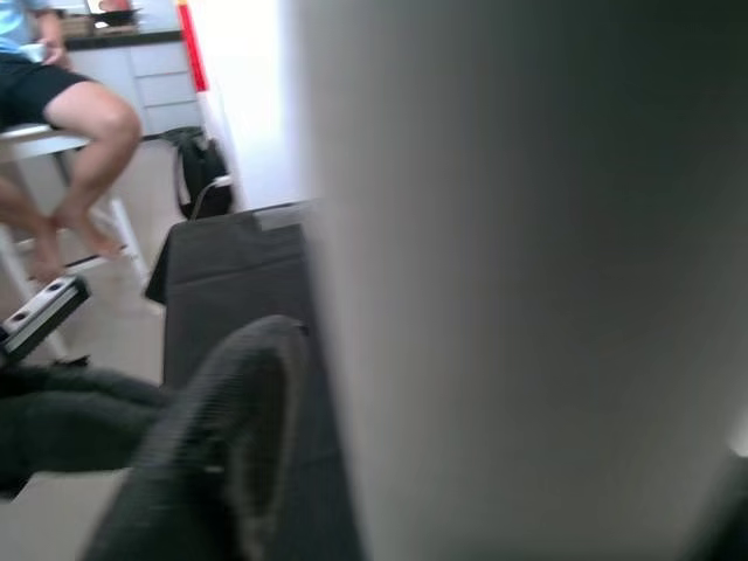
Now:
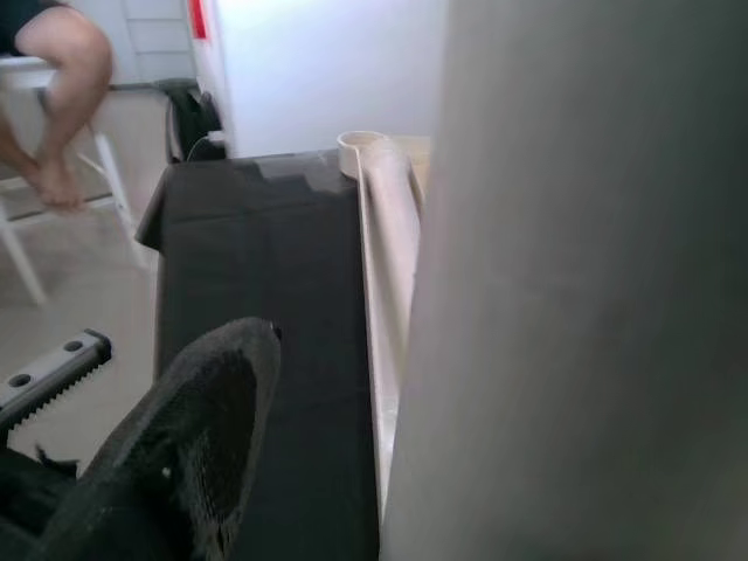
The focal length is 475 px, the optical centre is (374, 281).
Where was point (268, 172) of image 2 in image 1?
[266, 224]
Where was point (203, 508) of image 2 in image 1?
on the gripper
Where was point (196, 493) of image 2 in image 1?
on the gripper
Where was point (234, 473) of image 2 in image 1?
on the gripper
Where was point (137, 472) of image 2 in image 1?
on the gripper
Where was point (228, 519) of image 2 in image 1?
on the gripper
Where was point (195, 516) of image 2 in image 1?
on the gripper
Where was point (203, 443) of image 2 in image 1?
on the gripper
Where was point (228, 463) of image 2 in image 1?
on the gripper
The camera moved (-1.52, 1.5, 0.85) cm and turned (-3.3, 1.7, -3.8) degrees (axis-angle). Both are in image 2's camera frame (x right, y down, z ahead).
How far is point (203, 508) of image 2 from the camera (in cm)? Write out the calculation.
Match in image 1: it moves with the camera, so can't triangulate
Depth by eye ≈ 6.9 cm
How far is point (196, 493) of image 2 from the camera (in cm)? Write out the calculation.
Match in image 1: it moves with the camera, so can't triangulate
Depth by eye ≈ 6.7 cm
